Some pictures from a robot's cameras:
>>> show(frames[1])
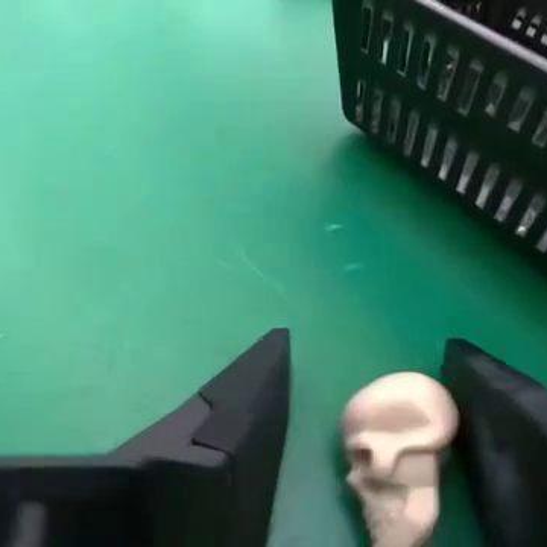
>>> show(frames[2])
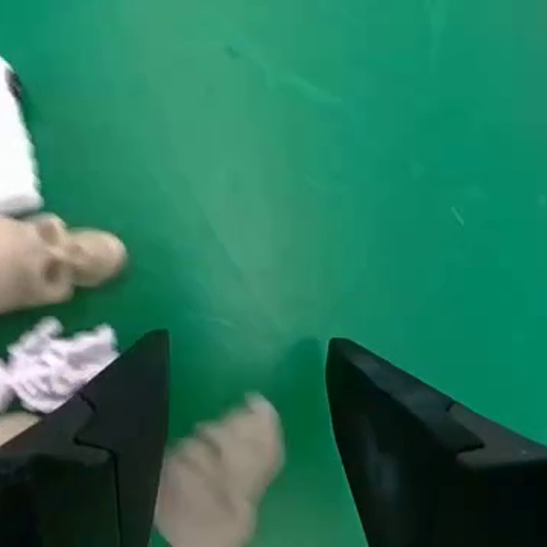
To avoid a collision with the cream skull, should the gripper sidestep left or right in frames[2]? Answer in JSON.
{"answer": "right"}

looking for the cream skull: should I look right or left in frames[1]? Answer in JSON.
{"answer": "right"}

